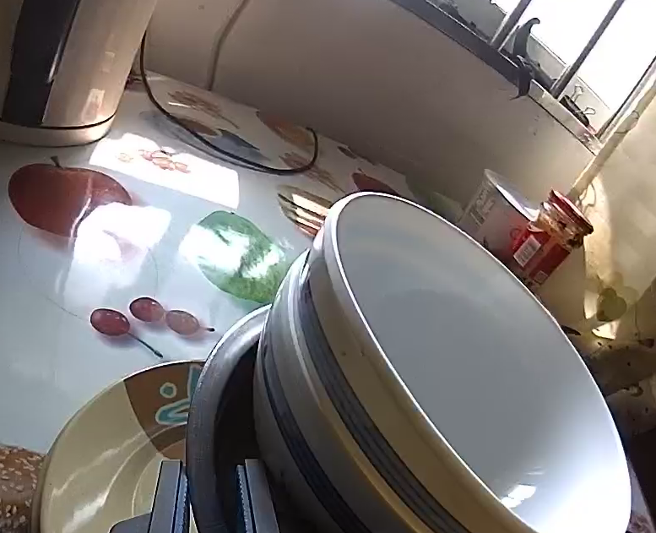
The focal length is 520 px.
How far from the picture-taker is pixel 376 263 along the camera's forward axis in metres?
0.150

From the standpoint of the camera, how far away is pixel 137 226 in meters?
0.308

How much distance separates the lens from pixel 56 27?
0.227 metres

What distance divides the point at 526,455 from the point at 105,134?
365mm

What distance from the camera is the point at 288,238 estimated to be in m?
0.398

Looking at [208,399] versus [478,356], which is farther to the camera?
[478,356]

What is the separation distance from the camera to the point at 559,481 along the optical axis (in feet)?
0.439

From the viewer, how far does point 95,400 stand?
0.557 feet

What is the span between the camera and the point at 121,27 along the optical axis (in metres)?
0.310

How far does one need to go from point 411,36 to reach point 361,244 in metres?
0.575

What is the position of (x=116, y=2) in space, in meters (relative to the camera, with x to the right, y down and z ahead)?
(-0.125, -0.179, 0.290)

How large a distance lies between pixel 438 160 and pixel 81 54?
1.798 ft

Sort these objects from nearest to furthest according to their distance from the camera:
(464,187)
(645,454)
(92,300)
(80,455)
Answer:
(80,455)
(92,300)
(464,187)
(645,454)

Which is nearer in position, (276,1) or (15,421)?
(15,421)

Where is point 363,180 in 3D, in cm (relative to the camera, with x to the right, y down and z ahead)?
(4.3, -10.0, 60.2)

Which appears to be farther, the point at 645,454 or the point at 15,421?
the point at 645,454

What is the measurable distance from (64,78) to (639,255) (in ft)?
2.410

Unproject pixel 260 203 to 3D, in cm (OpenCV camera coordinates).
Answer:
(-5.3, -5.1, 41.6)

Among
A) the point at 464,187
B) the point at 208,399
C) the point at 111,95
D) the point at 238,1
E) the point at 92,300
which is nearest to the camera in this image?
the point at 208,399

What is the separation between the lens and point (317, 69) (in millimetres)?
628

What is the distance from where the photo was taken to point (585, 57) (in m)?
0.696

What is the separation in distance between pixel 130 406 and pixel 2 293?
9.8 cm

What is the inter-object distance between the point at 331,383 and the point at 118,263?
8.68 inches
